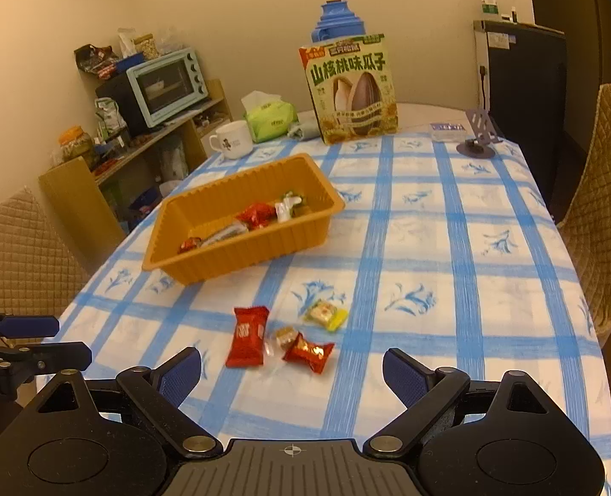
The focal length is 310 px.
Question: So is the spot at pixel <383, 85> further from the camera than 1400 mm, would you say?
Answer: No.

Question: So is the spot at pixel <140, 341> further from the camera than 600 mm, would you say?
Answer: No.

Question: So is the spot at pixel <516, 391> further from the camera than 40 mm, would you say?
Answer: Yes.

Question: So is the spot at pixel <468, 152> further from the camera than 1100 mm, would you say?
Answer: No.

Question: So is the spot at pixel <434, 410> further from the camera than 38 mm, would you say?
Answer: Yes.

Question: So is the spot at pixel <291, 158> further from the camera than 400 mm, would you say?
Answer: Yes.

